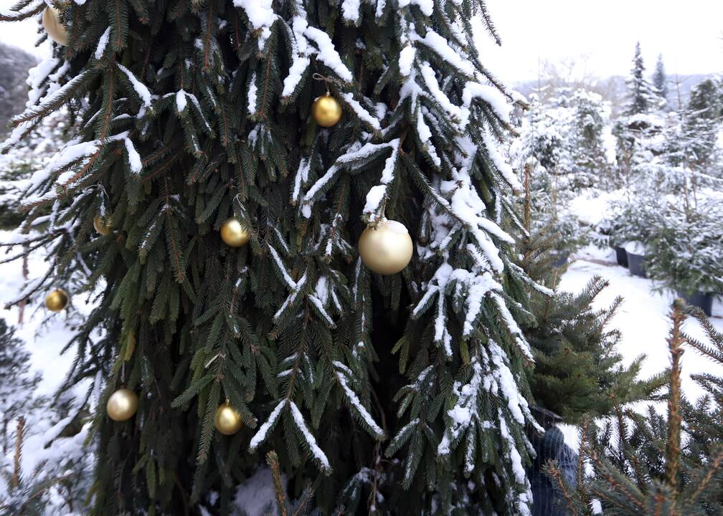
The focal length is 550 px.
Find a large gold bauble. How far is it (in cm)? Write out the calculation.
Position in the image: (386, 247)
Endpoints: (362, 261), (409, 233)
Apparent span = √((409 - 362)² + (261 - 233)²) = 55 px
Actual span ≈ 10.0 cm
Distance from the camera = focal length · actual span / apparent span = 550 · 10.0 / 55 = 100.0 cm
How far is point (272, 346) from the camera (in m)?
1.210
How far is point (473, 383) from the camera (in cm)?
111.3
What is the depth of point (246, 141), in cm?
112.2
